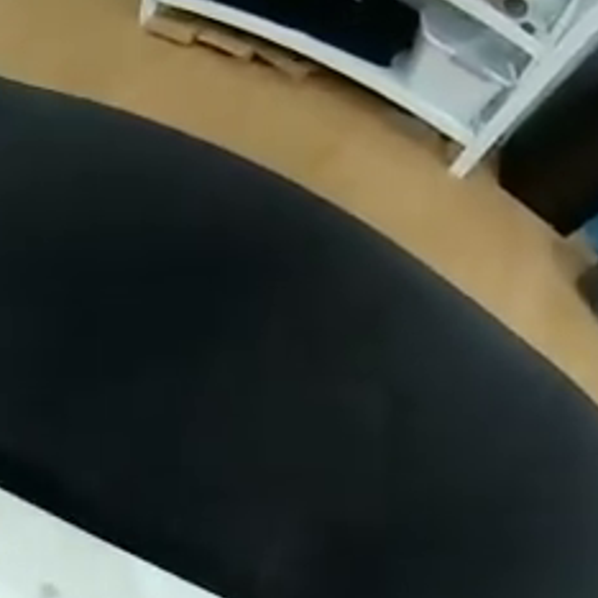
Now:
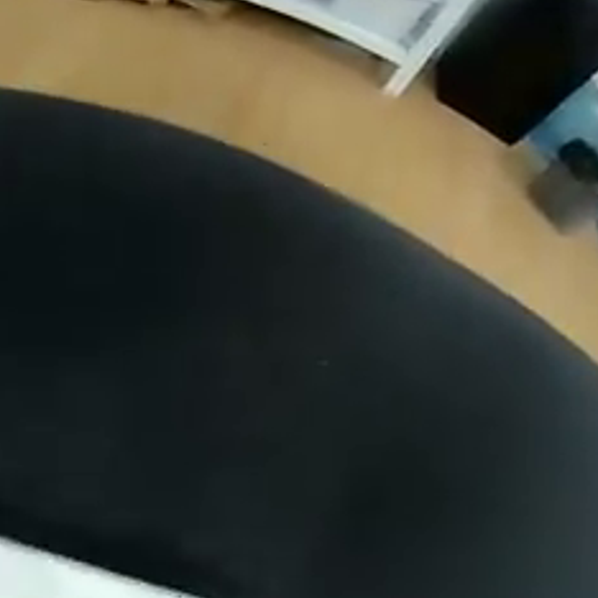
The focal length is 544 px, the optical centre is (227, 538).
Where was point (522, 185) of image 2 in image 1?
[572, 277]
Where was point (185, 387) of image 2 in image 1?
[238, 397]
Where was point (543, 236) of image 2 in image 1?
[587, 327]
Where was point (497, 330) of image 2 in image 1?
[536, 390]
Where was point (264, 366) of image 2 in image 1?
[315, 390]
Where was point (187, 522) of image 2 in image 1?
[224, 524]
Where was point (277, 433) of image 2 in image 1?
[320, 453]
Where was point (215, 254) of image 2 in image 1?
[280, 281]
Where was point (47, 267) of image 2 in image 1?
[122, 267]
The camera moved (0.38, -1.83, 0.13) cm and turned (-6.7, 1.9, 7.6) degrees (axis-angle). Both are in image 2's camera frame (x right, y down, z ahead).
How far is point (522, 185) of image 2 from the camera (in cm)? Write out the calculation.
Match in image 1: (572, 277)
Lens distortion: too large to triangulate
Depth: about 128.3 cm
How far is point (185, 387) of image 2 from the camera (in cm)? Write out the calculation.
Match in image 1: (238, 397)
Lens distortion: small
Corrected for the turn = (238, 397) rotated by (6.7, -1.9, -7.6) degrees = (196, 328)
Parallax in y = 328 - 387 = -59 px
Pixels from centre = 328 - 538 = -210 px
Depth = (focal length * move down - pixels from centre * move ahead) / parallax = (544 * (-1.83) - (-210) * 0.13) / (-59) = (-995.52 - (-27.3)) / (-59) = -968.22 / (-59) = 16.4 cm
